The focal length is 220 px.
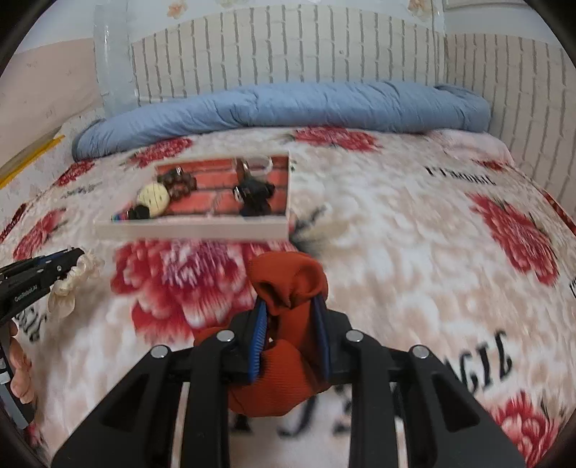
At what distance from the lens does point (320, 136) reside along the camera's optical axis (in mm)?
616

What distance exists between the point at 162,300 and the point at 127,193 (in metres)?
0.286

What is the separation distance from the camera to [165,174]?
439 mm

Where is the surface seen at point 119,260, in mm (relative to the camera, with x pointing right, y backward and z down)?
(-242, -248, 34)

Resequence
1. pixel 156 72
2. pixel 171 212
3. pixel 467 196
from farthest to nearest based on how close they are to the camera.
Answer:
pixel 156 72
pixel 467 196
pixel 171 212

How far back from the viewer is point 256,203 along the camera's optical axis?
0.993ft

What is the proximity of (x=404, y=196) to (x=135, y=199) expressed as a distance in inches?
20.35

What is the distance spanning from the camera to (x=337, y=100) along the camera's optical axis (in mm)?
664

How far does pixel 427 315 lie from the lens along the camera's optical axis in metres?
0.181

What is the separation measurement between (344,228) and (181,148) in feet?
2.021

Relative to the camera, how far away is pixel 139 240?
0.908ft

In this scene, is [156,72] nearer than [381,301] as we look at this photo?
No

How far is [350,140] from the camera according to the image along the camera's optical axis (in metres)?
0.578

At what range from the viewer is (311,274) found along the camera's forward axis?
0.373 ft

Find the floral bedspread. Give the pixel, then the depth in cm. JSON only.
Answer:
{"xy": [396, 230], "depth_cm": 28.1}

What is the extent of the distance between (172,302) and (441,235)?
359 mm

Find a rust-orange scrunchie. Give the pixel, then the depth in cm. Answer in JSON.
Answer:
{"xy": [288, 277], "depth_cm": 10.7}

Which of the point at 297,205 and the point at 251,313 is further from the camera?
the point at 297,205

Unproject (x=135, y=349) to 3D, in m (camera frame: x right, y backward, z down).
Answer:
(-0.151, -0.159, 0.112)
